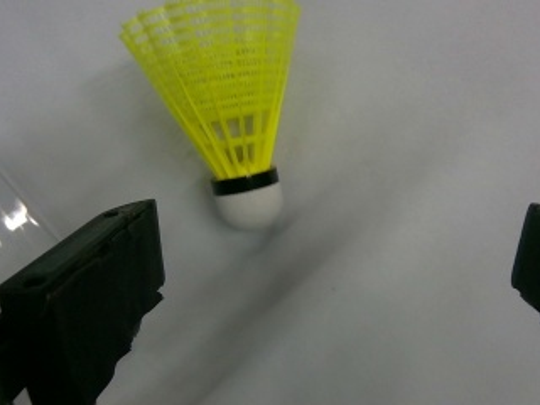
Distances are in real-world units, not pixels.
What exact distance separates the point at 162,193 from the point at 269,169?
0.051 metres

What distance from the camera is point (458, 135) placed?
168 mm

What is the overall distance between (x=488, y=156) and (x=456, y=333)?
8.6 centimetres

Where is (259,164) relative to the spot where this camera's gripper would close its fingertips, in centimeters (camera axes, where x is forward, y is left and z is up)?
(2.5, 2.4, 2.2)

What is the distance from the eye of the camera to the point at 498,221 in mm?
167

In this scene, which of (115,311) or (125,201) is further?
(125,201)

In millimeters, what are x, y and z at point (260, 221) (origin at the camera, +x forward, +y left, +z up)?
(144, 3, -8)

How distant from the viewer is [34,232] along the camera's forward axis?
0.157 m

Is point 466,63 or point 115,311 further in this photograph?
point 466,63

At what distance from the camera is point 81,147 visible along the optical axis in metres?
0.160

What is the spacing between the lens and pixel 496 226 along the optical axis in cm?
16.7

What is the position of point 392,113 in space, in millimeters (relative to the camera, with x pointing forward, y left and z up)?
(167, -58, 42)

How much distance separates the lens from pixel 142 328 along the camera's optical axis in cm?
15.7

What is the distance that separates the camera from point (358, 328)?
0.162 meters

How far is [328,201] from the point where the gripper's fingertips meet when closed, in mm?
53

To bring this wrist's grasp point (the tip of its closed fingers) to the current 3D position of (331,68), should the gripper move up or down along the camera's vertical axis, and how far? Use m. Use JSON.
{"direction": "up", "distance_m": 0.069}

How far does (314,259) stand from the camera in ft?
0.532

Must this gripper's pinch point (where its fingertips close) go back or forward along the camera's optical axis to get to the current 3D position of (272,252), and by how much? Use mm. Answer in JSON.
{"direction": "forward", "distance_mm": 49}

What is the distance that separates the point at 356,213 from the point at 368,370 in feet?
0.233

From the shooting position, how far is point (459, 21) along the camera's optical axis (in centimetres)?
17.1

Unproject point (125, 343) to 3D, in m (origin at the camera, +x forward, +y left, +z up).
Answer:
(0.079, 0.030, -0.029)

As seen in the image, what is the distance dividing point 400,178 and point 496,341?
9.2 centimetres

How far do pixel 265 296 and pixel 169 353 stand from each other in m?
0.046

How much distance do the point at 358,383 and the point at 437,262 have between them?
2.61 inches
